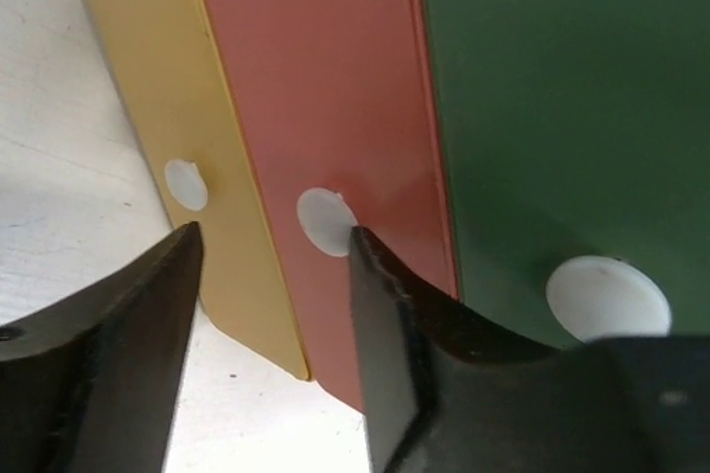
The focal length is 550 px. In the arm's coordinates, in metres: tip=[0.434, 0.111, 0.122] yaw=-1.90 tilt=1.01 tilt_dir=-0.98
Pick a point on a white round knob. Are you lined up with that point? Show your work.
White round knob: pixel (599, 297)
Going straight down, the gripper lands at: (100, 188)
Gap right in the picture ~ 0.014 m
Gap up in the picture ~ 0.000 m
Picture right, in the arm's axes = (cos(yaw), sin(yaw)) = (cos(-1.90), sin(-1.90)) = (-0.323, -0.946)
Picture up, in the arm's axes = (-sin(yaw), cos(yaw)) = (0.946, -0.323)
Move = gap right * picture right + gap up * picture up = 0.014 * (-0.323, -0.946) + 0.000 * (0.946, -0.323) = (-0.005, -0.013) m
New position = tip + move = (0.434, 0.111) + (-0.005, -0.013) = (0.429, 0.098) m
Length of the move = sqrt((-0.005)**2 + (-0.013)**2) = 0.014 m
Lined up (within 0.02 m)? 0.014 < 0.02, so yes
